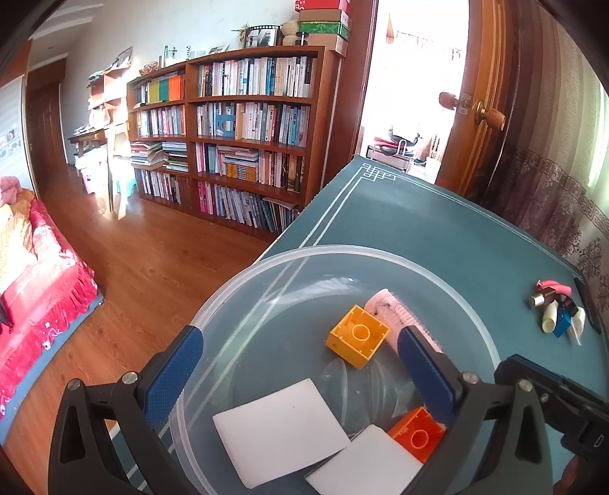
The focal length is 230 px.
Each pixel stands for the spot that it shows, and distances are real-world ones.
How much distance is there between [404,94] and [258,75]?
2548 mm

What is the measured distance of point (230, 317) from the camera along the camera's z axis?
150mm

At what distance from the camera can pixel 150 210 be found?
157.7 cm

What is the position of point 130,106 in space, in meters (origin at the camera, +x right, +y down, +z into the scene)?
(-1.353, -1.225, 1.187)

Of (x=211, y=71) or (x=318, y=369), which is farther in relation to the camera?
(x=211, y=71)

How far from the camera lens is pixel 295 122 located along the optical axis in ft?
3.181

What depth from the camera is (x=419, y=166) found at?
9.269 ft

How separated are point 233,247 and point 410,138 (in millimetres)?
2361

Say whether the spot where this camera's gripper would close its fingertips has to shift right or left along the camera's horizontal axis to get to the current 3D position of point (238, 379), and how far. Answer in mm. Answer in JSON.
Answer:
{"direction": "left", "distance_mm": 41}

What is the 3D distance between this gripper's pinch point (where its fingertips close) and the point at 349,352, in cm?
4.2

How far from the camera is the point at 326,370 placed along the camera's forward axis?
0.482 feet

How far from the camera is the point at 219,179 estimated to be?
1.298 metres

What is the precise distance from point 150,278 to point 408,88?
3.520 m

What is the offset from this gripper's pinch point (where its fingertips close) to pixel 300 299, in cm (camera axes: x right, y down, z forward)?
(0.1, -0.3, 5.6)

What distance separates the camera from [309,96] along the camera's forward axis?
33.18 inches

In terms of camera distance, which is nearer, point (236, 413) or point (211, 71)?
point (236, 413)

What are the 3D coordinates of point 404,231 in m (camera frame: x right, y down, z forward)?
(0.138, -0.038, 0.285)

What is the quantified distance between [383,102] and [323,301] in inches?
130.84

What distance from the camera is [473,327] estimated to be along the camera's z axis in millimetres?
143

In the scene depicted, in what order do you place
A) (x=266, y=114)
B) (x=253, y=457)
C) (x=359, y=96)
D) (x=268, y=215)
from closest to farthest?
(x=253, y=457) → (x=359, y=96) → (x=266, y=114) → (x=268, y=215)

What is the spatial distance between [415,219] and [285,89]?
3.167 ft

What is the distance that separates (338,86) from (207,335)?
1210 mm

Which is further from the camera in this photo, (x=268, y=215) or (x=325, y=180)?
(x=268, y=215)

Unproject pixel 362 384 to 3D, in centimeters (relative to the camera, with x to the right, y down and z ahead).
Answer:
(4.3, 8.5, 14.0)

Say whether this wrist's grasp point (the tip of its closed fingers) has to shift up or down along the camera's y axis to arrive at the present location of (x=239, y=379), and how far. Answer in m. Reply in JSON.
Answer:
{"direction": "down", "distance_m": 0.044}

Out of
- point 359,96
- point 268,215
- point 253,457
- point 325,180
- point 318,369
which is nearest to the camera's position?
point 253,457

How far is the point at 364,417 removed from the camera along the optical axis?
122mm
